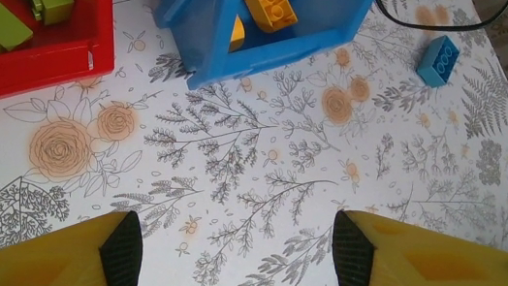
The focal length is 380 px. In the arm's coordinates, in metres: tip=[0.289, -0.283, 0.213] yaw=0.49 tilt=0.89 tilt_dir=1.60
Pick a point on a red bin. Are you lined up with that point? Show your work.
Red bin: pixel (33, 66)
Spot straight below the gripper: (99, 220)
Offset right in the image ≈ -0.054 m
Offset up in the image ≈ 0.089 m
Image right, in the arm's axes = (cos(yaw), sin(yaw)) = (cos(0.49), sin(0.49)) = (0.882, 0.471)
Image up, in the arm's axes = (-sin(yaw), cos(yaw)) = (-0.471, 0.882)
Move = offset right × image right + offset up × image up = -0.054 × (0.882, 0.471) + 0.089 × (-0.471, 0.882) = (-0.090, 0.053) m
Goal = tip + move = (0.289, -0.283) + (-0.090, 0.053) = (0.199, -0.230) m
Length of the move = √((-0.090)² + 0.053²) = 0.104 m
Lined up (within 0.02 m)? 0.104 ≥ 0.02, so no
